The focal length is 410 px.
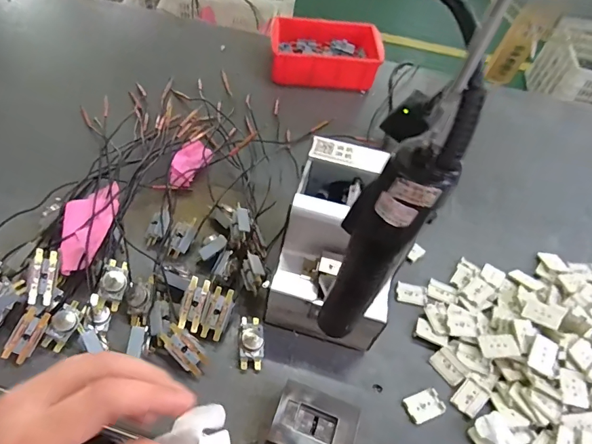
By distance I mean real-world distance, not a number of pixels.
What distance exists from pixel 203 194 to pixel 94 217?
0.551ft

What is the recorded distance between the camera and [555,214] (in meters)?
0.64

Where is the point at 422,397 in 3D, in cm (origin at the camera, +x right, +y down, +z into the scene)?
(13.5, 19.1, 45.3)

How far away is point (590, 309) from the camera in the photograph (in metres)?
0.53

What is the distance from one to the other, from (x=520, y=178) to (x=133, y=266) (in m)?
0.59

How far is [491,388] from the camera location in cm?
46.7

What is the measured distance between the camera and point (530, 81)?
218.1cm

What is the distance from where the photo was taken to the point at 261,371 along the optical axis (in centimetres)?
44.4

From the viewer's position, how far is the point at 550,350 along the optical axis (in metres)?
0.47

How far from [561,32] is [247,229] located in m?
2.15

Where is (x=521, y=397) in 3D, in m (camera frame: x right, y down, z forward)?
(0.233, 0.186, 0.452)

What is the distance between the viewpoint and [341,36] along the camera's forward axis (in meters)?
0.83

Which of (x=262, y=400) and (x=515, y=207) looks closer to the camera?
(x=262, y=400)

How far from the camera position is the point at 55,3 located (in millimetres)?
905

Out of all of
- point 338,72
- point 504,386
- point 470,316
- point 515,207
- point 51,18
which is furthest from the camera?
point 51,18

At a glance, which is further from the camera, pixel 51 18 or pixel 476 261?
pixel 51 18

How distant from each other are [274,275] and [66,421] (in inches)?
11.04

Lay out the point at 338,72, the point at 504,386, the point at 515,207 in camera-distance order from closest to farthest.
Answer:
the point at 504,386, the point at 515,207, the point at 338,72

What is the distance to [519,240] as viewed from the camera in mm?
610

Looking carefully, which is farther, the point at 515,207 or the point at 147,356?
the point at 515,207

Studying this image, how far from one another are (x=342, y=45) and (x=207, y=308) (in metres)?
0.61

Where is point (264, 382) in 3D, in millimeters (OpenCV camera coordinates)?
(-36, 176, 437)

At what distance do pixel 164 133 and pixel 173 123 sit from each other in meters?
0.03
